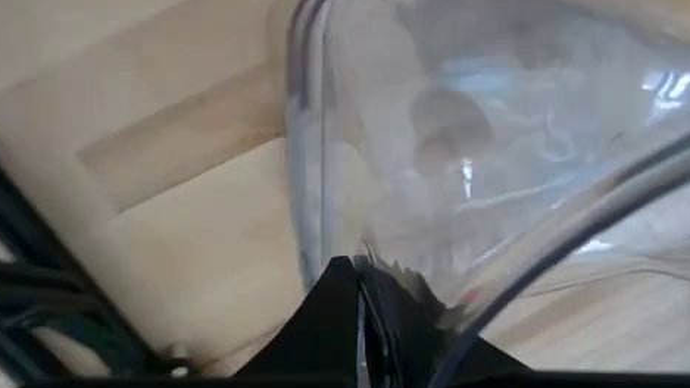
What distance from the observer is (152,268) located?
0.997 feet

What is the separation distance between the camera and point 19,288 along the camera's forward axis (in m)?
0.219

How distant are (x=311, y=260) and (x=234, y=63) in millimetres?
144

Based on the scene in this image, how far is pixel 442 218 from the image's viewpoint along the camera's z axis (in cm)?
30.8

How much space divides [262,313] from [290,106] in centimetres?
15.7

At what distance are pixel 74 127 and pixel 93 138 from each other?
0.038ft

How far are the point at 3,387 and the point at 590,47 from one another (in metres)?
0.450

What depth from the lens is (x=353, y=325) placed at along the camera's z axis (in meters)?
0.072

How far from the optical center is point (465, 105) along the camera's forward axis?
29.5cm

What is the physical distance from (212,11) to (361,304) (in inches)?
8.64

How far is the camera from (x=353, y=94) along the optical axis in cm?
28.5

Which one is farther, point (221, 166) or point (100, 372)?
point (100, 372)

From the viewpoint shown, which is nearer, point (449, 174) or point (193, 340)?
point (449, 174)

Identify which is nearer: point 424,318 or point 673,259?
point 424,318

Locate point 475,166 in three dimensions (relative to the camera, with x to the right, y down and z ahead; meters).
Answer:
(0.082, -0.017, 0.304)

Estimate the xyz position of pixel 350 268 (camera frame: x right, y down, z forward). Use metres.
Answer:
(0.001, 0.015, 0.098)

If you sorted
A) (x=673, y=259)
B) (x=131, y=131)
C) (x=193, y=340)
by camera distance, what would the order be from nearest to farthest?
(x=131, y=131)
(x=193, y=340)
(x=673, y=259)

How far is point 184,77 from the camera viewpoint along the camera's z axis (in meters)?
0.262

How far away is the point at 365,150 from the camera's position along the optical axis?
291 mm

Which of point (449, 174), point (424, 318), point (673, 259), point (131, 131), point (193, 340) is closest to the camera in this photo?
point (424, 318)

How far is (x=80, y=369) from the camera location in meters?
0.318

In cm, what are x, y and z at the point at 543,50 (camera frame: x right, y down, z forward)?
(12.4, -9.0, 30.4)

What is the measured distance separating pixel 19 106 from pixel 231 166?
4.64 inches
